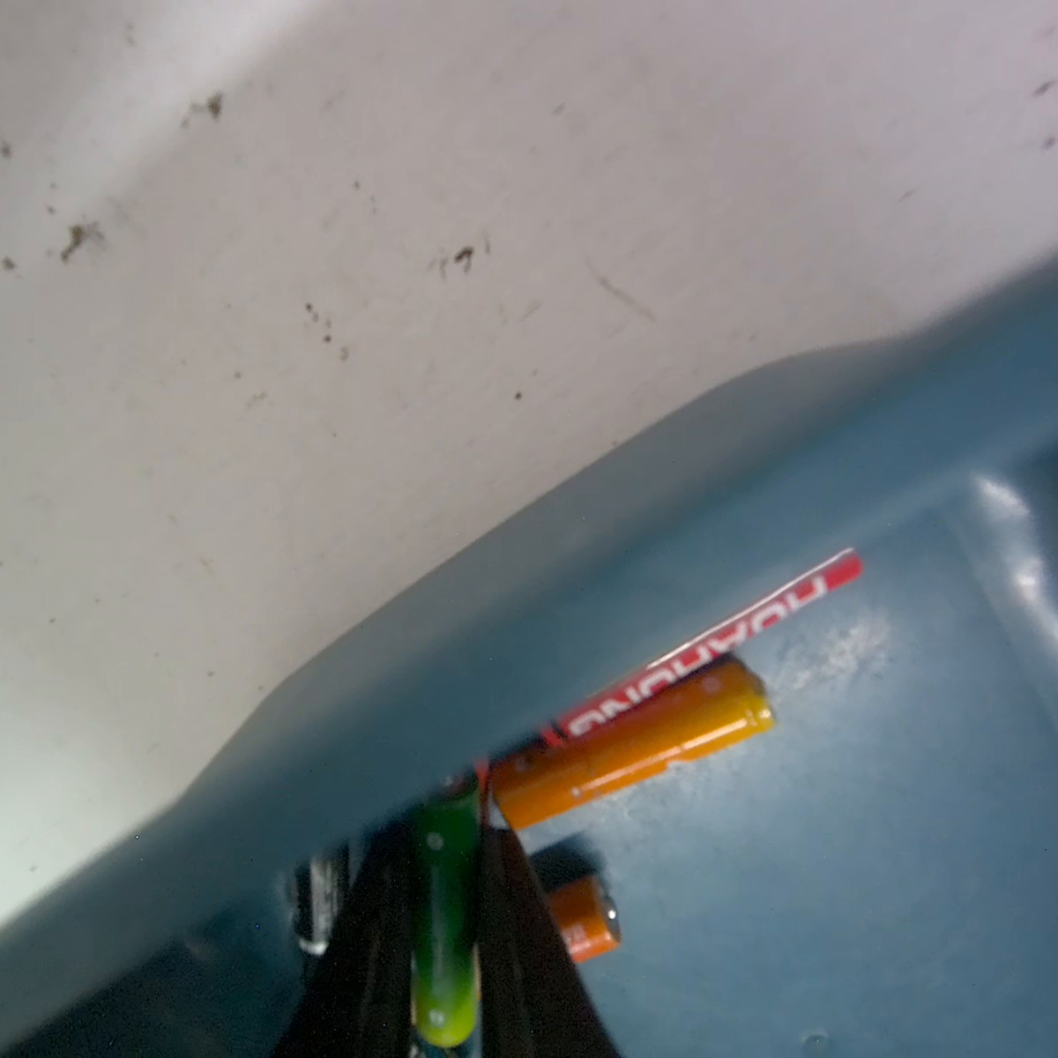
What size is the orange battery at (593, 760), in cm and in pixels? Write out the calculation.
Actual size ~ 4.2 cm
Edges: (496, 803), (763, 686)
Apparent size = sqrt((763 - 496)**2 + (803 - 686)**2) = 292 px
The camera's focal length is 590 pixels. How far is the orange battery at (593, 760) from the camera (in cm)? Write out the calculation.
Distance = focal length * actual size / apparent size = 590 * 4.2 / 292 = 8.5 cm
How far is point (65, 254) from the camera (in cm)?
8.9
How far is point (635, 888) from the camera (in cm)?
10.7
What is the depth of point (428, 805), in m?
0.084
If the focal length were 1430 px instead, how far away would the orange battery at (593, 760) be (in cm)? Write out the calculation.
Distance = focal length * actual size / apparent size = 1430 * 4.2 / 292 = 20.6 cm
